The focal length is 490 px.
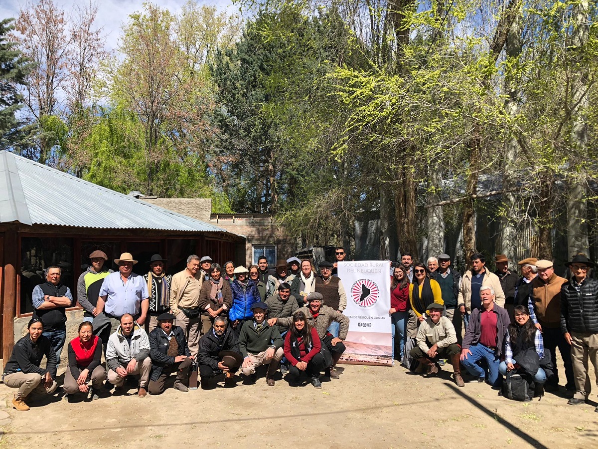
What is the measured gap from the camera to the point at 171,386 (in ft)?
22.5

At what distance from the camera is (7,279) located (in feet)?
23.4

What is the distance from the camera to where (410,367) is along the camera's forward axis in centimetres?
746

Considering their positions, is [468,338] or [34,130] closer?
[468,338]

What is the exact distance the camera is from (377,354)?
25.7ft

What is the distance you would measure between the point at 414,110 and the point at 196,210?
41.0 feet

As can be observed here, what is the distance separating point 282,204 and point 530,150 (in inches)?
727

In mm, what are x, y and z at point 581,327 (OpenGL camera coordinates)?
(3351, -1221, -5777)

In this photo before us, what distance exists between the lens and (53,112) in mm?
28703

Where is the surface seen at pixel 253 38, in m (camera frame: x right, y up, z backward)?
(-2.24, 9.22, -24.17)

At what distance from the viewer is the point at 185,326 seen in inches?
295

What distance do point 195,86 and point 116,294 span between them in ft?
74.7

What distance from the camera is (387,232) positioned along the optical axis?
17250mm

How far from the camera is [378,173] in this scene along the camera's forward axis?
14.5 meters

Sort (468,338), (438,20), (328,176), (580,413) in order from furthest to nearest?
(328,176) > (438,20) > (468,338) > (580,413)

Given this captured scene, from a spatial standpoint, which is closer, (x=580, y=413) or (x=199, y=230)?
(x=580, y=413)

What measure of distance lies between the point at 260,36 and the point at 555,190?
631 inches

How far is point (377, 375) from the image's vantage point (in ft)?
23.8

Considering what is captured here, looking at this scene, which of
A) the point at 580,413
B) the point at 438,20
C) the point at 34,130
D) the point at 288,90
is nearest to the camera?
the point at 580,413

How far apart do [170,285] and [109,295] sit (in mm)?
1114

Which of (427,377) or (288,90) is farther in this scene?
(288,90)

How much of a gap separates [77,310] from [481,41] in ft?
28.3

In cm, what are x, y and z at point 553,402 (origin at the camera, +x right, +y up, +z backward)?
(312, -217, -595)
